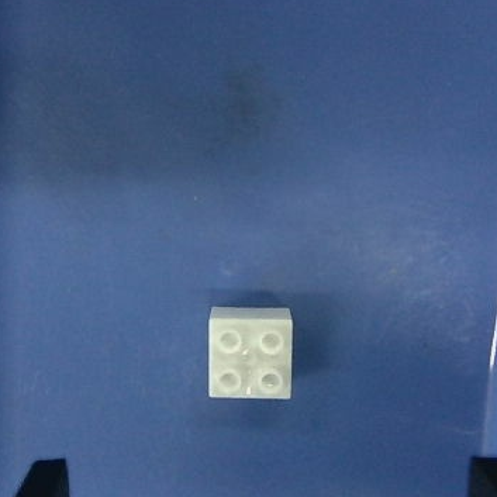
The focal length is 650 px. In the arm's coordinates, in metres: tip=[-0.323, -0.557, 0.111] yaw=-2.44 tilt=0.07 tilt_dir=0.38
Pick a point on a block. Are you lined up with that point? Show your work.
Block: pixel (249, 338)
Where the gripper would land: (269, 359)
Gap right in the image ≈ -0.008 m
Gap up in the image ≈ 0.008 m
Image right, in the arm's axes = (cos(yaw), sin(yaw)) = (cos(-2.44), sin(-2.44)) = (-0.764, -0.645)
Image up, in the arm's axes = (-sin(yaw), cos(yaw)) = (0.645, -0.764)
Move = gap right · image right + gap up · image up = -0.008 · (-0.764, -0.645) + 0.008 · (0.645, -0.764) = (0.011, -0.001) m
New position = tip + move = (-0.323, -0.557) + (0.011, -0.001) = (-0.312, -0.558) m
Distance to move = √(0.011² + (-0.001)²) = 0.011 m
Lined up (within 0.02 m)? 0.011 < 0.02, so yes
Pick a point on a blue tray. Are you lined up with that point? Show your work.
Blue tray: pixel (155, 109)
Where the gripper would land: (269, 359)
Gap right in the image ≈ -0.044 m
Gap up in the image ≈ 0.097 m
Image right, in the arm's axes = (cos(yaw), sin(yaw)) = (cos(-2.44), sin(-2.44)) = (-0.764, -0.645)
Image up, in the arm's axes = (-sin(yaw), cos(yaw)) = (0.645, -0.764)
Move = gap right · image right + gap up · image up = -0.044 · (-0.764, -0.645) + 0.097 · (0.645, -0.764) = (0.096, -0.046) m
New position = tip + move = (-0.323, -0.557) + (0.096, -0.046) = (-0.227, -0.603) m
Distance to move = √(0.096² + (-0.046)²) = 0.106 m
Lined up (within 0.02 m)? 0.106 ≥ 0.02, so no
